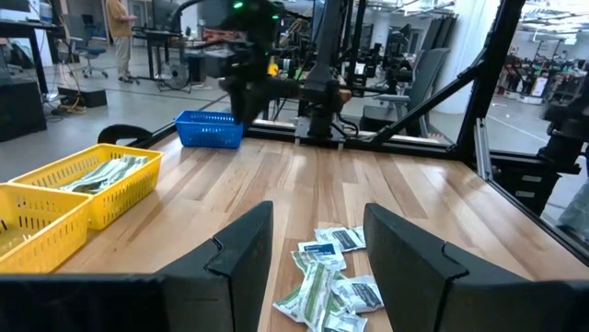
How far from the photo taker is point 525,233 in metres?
0.457

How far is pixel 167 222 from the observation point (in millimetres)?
403

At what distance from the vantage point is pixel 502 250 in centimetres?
41.2

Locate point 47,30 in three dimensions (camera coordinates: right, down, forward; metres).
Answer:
(-2.827, -1.574, 3.361)

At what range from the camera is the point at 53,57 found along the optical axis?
361.6 centimetres

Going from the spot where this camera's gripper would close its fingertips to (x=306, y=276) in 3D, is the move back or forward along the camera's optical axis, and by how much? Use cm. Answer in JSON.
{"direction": "forward", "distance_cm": 21.2}

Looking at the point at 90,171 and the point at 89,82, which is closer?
the point at 90,171

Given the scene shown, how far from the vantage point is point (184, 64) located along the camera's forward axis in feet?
13.432

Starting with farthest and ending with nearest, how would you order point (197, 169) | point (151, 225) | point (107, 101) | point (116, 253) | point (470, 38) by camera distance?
point (107, 101)
point (470, 38)
point (197, 169)
point (151, 225)
point (116, 253)

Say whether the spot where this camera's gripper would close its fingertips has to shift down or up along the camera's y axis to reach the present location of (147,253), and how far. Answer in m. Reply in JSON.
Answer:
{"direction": "down", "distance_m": 0.078}

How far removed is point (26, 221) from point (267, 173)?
0.354 m

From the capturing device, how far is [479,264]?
2.51 inches

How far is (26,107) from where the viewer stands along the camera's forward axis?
2.765 m

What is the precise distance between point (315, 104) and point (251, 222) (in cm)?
66.9

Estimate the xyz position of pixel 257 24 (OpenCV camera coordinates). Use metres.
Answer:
(-0.061, -0.226, 0.463)

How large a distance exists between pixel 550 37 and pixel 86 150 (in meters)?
4.796

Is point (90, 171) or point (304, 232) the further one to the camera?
point (90, 171)

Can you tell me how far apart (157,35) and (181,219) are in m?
4.370

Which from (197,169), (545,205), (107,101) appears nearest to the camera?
(197,169)

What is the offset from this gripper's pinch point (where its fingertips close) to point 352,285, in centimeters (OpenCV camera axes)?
(5.0, 10.5, 21.1)

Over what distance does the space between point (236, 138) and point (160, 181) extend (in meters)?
0.212

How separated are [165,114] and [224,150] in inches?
120.03

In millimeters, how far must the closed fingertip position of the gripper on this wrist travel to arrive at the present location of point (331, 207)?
375

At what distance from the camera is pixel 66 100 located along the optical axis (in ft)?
11.098

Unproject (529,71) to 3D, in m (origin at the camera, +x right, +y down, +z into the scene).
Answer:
(2.896, -1.216, 3.664)

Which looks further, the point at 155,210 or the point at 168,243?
the point at 155,210

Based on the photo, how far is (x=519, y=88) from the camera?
3.753 meters
